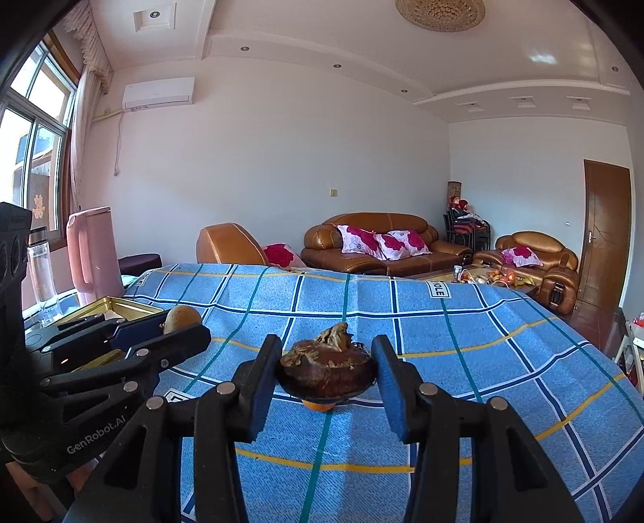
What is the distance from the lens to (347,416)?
20.1 centimetres

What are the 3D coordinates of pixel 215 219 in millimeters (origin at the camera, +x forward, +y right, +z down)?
(2351, -1134, -596)

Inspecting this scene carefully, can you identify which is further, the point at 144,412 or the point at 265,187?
the point at 265,187

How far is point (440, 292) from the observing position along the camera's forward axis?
371 millimetres

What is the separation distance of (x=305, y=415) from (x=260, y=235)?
2584mm

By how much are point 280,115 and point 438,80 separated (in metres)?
2.290

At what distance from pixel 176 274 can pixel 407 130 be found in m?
3.933

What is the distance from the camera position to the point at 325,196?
2877 mm

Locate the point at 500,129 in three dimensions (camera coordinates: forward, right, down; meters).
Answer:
(2.784, 2.935, -2.472)

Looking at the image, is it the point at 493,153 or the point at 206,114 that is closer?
the point at 206,114

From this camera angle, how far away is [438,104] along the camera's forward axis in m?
2.977

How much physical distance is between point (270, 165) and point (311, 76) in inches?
53.51

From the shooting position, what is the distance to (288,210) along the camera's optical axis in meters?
2.709

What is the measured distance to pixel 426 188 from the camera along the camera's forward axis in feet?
11.945

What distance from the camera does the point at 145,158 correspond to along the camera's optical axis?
1784 mm

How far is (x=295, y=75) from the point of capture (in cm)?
224.7

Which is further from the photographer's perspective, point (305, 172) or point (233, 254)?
point (305, 172)

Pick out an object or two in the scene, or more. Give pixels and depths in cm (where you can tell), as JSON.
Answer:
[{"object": "blue checked tablecloth", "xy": [463, 334], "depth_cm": 29.8}, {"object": "small orange fruit", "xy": [319, 405]}, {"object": "dark flattened fruit", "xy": [327, 375], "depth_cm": 9.3}]
